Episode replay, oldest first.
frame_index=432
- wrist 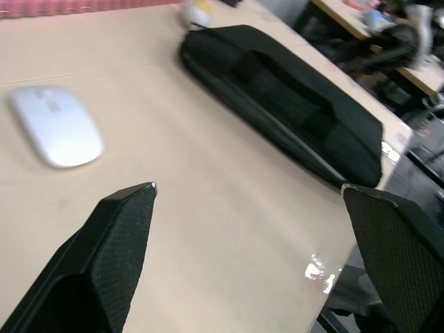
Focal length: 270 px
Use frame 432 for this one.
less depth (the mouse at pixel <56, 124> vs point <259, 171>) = the mouse at pixel <56, 124>
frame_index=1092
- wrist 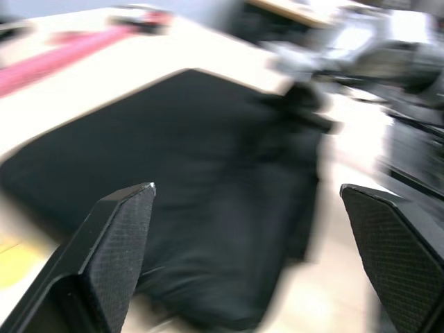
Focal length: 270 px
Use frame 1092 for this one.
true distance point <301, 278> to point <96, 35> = 60.3 centimetres
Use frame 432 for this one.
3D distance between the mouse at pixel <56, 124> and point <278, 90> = 29.3 centimetres
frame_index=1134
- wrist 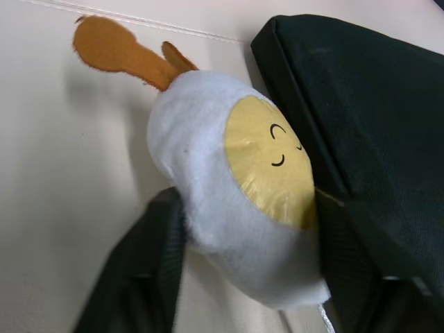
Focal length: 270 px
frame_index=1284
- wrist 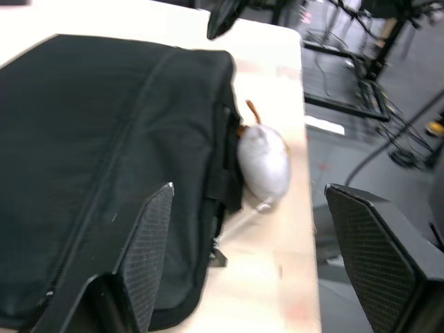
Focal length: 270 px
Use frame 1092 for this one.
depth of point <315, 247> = 27.9 centimetres
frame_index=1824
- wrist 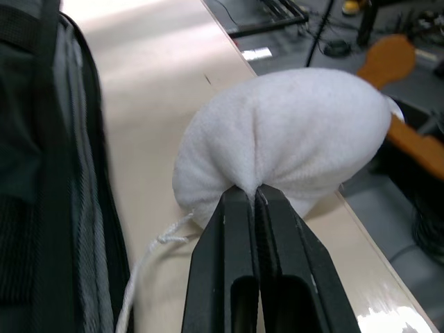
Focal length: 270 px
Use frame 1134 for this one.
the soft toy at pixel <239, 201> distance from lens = 7.9 centimetres
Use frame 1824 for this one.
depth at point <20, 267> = 9.1 centimetres
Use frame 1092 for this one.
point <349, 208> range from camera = 9.6 centimetres
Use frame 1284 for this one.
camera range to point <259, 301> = 19.9 centimetres
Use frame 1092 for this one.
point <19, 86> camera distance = 40.4 centimetres
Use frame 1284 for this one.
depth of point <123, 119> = 26.0 centimetres
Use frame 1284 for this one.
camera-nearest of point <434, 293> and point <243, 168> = point <434, 293>
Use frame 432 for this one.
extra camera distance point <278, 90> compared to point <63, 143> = 14.7 centimetres
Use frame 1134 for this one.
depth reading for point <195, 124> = 8.5 centimetres
